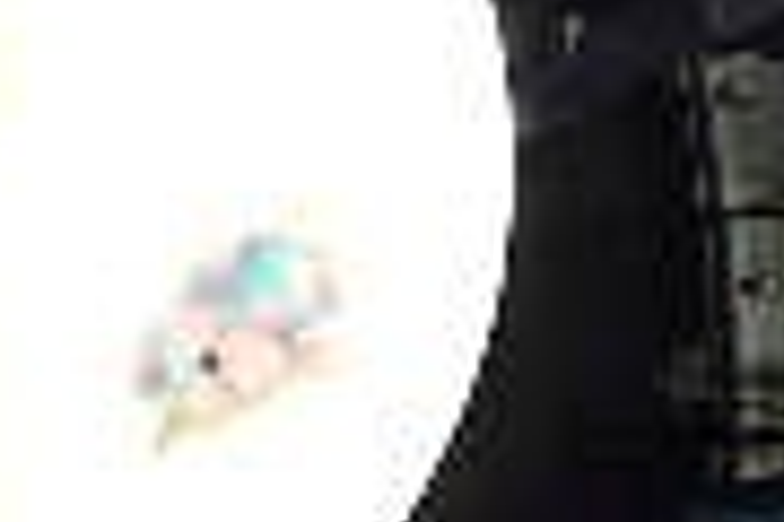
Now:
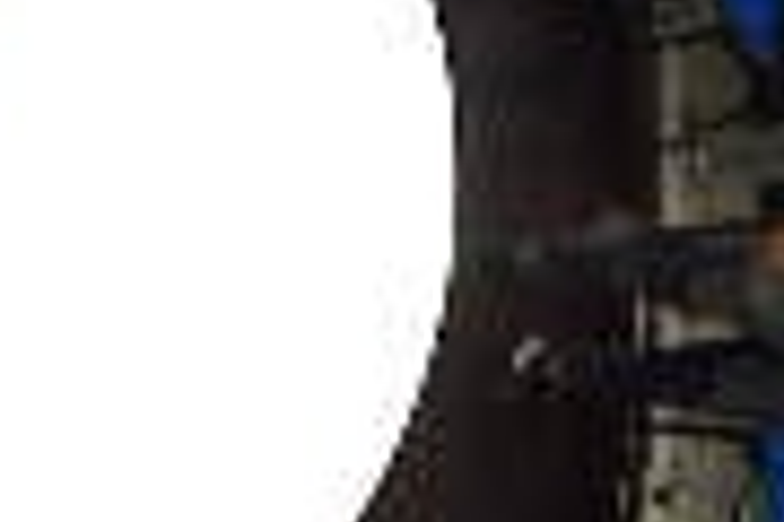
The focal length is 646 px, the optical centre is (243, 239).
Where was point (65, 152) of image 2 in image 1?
[126, 80]
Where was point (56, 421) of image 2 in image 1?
[198, 333]
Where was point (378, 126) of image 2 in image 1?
out of view
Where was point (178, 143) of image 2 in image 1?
[229, 42]
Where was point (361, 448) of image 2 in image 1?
[475, 289]
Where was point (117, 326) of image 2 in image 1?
[223, 231]
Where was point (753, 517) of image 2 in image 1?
out of view
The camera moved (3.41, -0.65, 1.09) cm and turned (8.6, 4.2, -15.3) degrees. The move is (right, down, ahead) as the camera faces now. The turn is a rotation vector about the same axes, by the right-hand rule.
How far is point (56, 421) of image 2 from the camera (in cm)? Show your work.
Match in image 1: (198, 333)
Lens distortion: too large to triangulate
Depth ≈ 37.5 cm
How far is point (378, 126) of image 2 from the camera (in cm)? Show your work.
Match in image 1: out of view, so can't triangulate
Depth ≈ 59.4 cm
